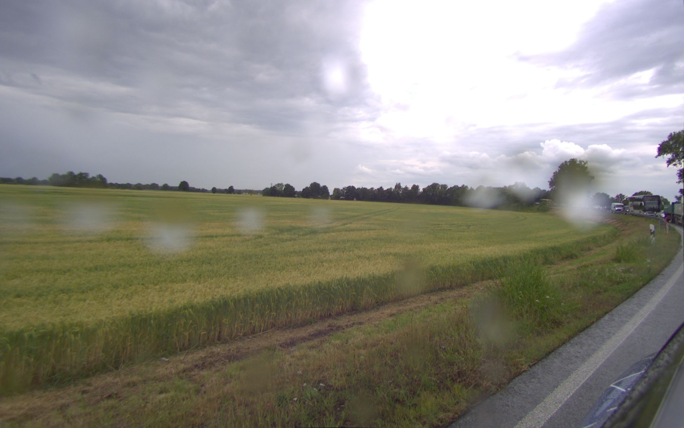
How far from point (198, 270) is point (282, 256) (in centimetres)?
344

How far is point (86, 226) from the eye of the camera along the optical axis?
20.9 metres

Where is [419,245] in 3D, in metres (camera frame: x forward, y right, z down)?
(16.37, 3.78, 1.60)

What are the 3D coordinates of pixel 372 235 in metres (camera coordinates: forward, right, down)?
(21.19, 2.10, 1.45)

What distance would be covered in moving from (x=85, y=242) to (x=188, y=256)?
20.2 ft

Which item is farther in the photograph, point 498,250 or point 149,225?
point 149,225

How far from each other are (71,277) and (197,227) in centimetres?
1529

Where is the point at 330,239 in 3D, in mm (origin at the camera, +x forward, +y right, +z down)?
(18282, -377, 1458)

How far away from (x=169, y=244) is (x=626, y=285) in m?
14.7

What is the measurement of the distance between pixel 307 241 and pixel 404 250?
5306mm

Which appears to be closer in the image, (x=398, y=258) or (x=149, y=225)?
(x=398, y=258)

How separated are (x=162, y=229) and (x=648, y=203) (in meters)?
80.2

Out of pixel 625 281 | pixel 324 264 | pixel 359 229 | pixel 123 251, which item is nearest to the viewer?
pixel 625 281

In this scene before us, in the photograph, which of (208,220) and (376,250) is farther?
(208,220)

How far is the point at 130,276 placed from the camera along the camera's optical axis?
26.5 feet

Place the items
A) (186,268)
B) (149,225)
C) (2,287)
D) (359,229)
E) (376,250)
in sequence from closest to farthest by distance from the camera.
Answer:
(2,287) → (186,268) → (376,250) → (149,225) → (359,229)

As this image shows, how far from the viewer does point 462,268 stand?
10.7 m

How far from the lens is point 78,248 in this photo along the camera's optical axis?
12.6m

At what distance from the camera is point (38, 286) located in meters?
7.03

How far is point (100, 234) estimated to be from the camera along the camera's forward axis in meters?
16.9

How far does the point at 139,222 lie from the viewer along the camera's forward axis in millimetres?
24631

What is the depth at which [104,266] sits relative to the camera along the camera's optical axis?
9.34 m

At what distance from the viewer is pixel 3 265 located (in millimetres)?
8877
